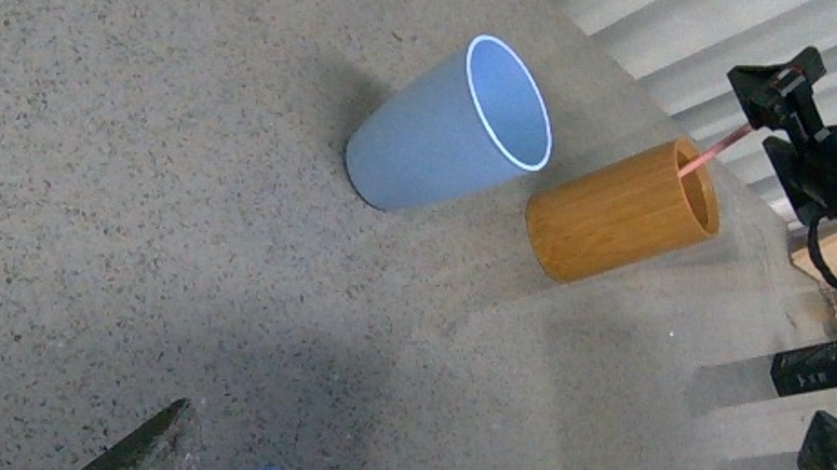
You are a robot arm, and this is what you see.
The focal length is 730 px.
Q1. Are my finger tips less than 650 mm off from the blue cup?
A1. Yes.

